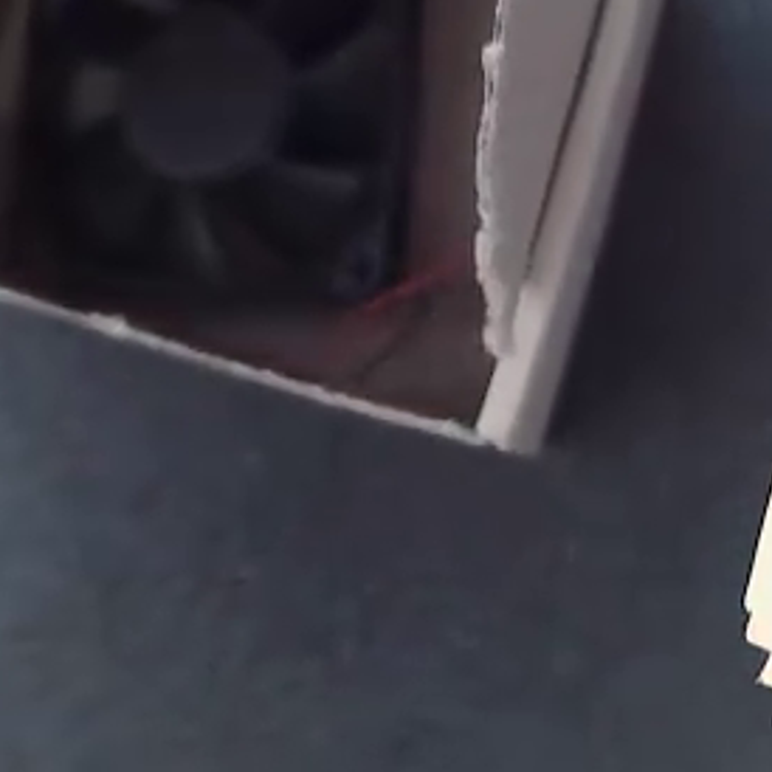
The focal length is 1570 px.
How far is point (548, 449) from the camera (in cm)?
36.3
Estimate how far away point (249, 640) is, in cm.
37.4
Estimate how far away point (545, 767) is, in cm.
35.2
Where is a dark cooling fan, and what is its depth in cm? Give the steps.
Pixel: (223, 46)
Edge pixels: (28, 91), (414, 109)
Size in pixels = sqrt((414 - 28)^2 + (109 - 91)^2) = 386 px
Actual size ≈ 9.7 cm
Depth = focal length * actual size / size in pixels = 1570 * 9.7 / 386 = 39.5 cm
